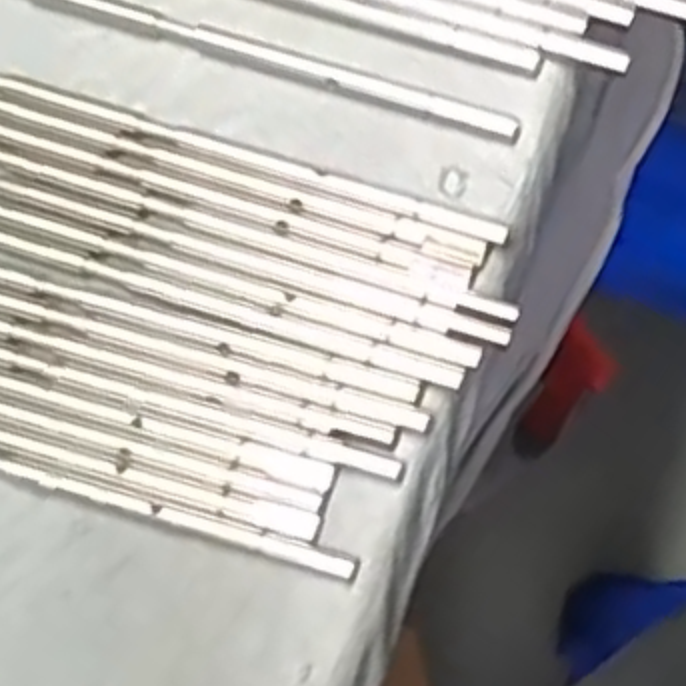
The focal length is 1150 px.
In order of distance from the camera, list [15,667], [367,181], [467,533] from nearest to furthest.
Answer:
[15,667] → [367,181] → [467,533]

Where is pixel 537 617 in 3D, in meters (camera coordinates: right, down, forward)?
(0.180, 0.253, 1.037)

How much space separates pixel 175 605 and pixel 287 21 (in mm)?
190

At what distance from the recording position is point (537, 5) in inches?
14.93

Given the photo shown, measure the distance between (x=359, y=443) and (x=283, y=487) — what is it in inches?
1.02

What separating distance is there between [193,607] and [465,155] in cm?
16.3

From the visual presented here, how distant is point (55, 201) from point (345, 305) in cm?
9.8

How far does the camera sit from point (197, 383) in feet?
1.152

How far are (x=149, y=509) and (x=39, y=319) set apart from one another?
0.070 m

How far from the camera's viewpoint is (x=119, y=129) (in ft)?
1.249

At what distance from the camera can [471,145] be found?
0.371 meters

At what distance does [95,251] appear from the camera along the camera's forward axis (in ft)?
1.213

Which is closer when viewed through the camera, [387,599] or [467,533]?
[387,599]

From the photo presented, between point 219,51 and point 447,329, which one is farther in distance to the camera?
point 219,51

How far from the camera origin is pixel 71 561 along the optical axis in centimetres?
34.3

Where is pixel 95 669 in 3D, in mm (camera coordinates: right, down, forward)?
(-72, 94, 330)

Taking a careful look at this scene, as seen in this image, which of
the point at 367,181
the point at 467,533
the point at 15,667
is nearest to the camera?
the point at 15,667

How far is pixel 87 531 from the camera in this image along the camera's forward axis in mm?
345

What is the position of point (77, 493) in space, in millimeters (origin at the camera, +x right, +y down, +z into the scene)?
(-79, 45, 345)

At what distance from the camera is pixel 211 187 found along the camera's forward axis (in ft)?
1.217

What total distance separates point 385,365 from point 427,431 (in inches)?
0.93

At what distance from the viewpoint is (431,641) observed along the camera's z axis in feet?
3.254
